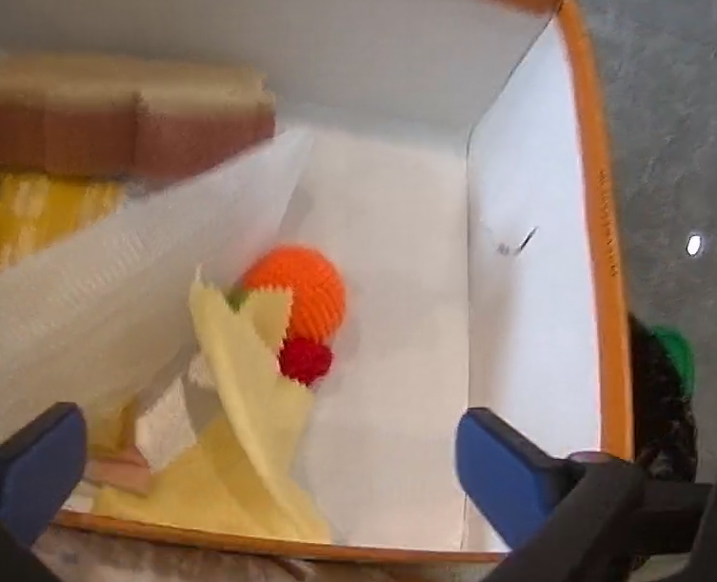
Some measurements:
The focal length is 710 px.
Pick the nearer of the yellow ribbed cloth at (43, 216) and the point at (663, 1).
the yellow ribbed cloth at (43, 216)

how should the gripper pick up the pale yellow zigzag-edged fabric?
pinch a raised fold, lift slowly

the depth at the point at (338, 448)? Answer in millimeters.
around 288 mm

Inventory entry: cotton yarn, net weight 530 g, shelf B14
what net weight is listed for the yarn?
530 g

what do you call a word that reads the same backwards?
a palindrome

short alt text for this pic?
Gripper above a white-lined box of fabric and yarn items

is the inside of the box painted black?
no, it's white

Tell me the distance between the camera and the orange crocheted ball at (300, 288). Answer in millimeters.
around 282 mm

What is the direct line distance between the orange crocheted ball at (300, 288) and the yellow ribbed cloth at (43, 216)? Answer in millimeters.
around 107 mm

